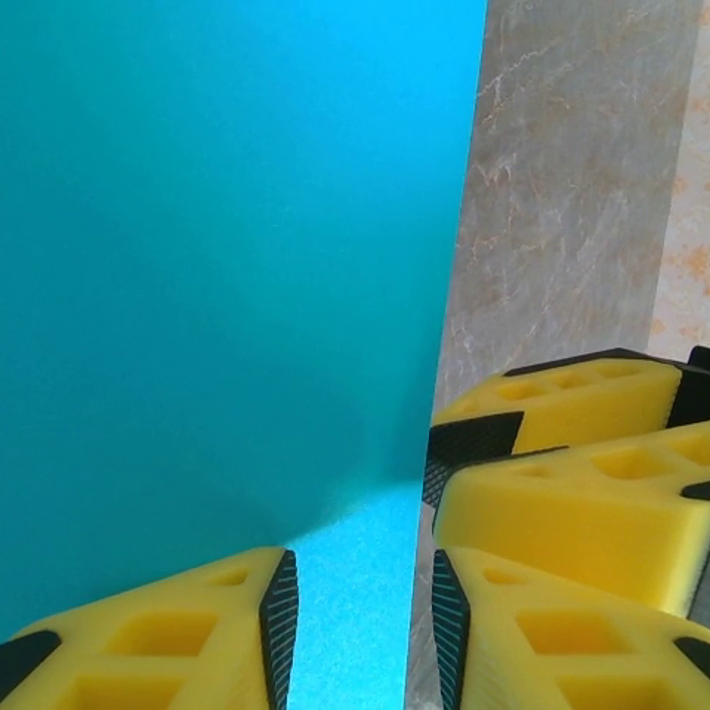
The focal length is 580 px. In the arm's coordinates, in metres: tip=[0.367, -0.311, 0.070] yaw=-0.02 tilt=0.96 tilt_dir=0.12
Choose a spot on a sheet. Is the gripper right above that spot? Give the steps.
Sheet: at (187, 296)
Where the gripper would land: (314, 548)
Error right in the image ≈ -0.015 m
Error up in the image ≈ 0.047 m
Image right, in the arm's axes = (cos(yaw), sin(yaw)) = (cos(-0.02), sin(-0.02)) = (1.000, -0.020)
Image up, in the arm's axes = (-sin(yaw), cos(yaw)) = (0.020, 1.000)
Move = error right × image right + error up × image up = -0.015 × (1.000, -0.020) + 0.047 × (0.020, 1.000) = (-0.014, 0.047) m
Target = tip + move = (0.367, -0.311) + (-0.014, 0.047) = (0.353, -0.264) m
Distance to move = √((-0.014)² + 0.047²) = 0.049 m
Lined up (within 0.02 m)? 0.049 ≥ 0.02, so no
